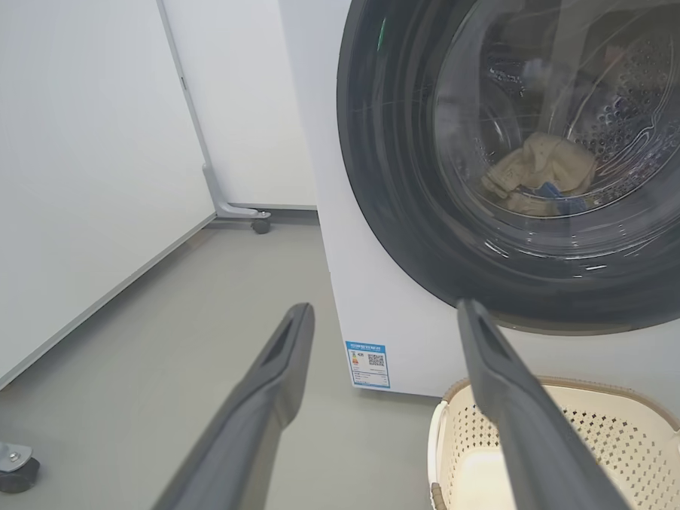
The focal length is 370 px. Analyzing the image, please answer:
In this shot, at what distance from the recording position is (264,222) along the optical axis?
3.586ft

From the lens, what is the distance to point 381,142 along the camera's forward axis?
15.51 inches

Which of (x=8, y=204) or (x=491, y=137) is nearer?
(x=491, y=137)

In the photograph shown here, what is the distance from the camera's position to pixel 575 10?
1.027 feet

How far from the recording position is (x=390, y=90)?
37.0 centimetres

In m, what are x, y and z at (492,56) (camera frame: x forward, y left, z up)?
(0.348, -0.149, 0.195)

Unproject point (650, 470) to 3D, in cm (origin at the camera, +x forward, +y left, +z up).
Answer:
(36.6, -36.0, -25.1)

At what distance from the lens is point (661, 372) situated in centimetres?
41.4

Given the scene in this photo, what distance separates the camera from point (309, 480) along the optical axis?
0.471m

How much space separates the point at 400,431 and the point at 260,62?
2.897ft

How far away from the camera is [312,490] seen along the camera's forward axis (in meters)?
0.460

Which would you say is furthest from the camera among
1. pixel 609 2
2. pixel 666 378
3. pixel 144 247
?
pixel 144 247

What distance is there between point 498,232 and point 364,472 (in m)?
0.365

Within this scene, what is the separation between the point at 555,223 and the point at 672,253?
4.93 inches

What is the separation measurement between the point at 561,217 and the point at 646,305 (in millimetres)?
132

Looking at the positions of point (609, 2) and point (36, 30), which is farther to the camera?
point (36, 30)

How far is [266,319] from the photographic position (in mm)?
757

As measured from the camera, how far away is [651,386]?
1.413 feet

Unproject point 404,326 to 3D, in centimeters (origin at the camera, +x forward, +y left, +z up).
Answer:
(53.3, -9.6, -10.6)

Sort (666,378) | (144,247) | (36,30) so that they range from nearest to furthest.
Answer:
(666,378)
(36,30)
(144,247)

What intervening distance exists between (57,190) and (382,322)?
692mm

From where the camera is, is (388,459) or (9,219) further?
(9,219)

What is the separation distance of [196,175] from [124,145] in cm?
23.9
